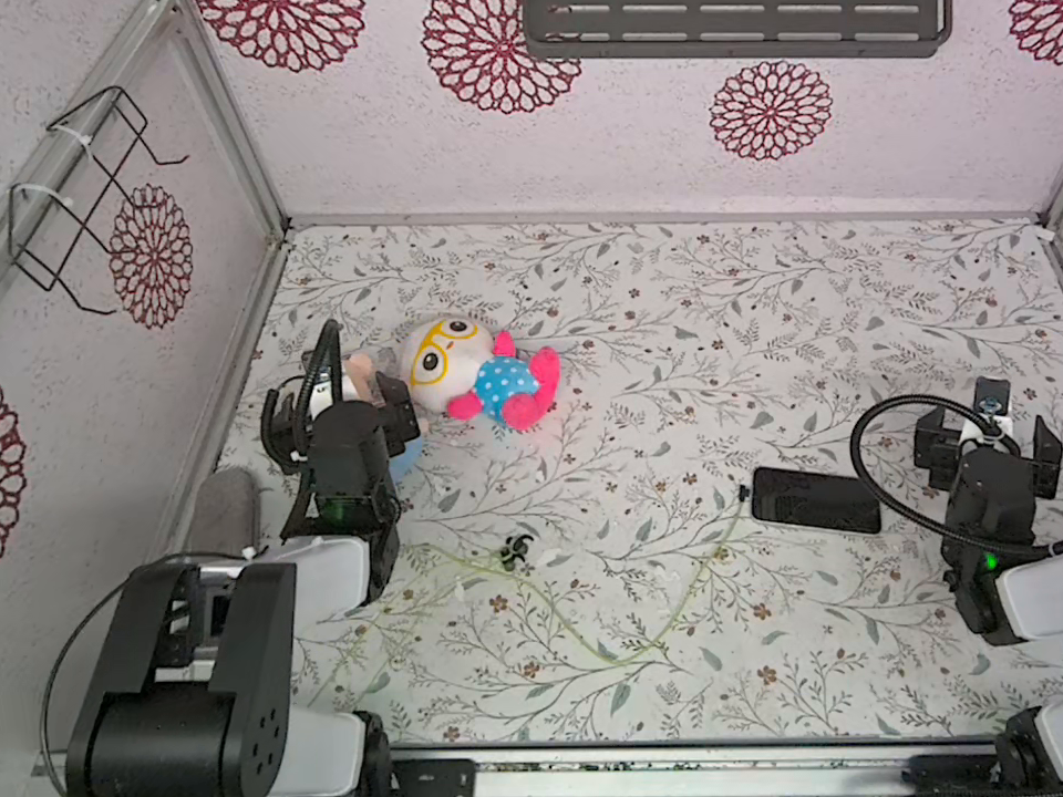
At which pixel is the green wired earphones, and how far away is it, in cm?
(515, 555), 90.0 cm
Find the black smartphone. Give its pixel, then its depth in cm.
(774, 488), 95.8 cm
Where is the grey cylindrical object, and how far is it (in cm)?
(224, 518), 89.9 cm
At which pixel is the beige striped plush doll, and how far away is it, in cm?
(364, 372), 99.4 cm
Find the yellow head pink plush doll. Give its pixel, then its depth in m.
(454, 366), 0.990 m
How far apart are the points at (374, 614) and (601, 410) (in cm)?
34.4
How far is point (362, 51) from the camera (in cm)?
105.5
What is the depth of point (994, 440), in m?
0.78
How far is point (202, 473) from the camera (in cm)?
100.5
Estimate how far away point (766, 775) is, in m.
0.79
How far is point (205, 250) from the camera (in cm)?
109.8
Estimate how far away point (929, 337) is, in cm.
110.6
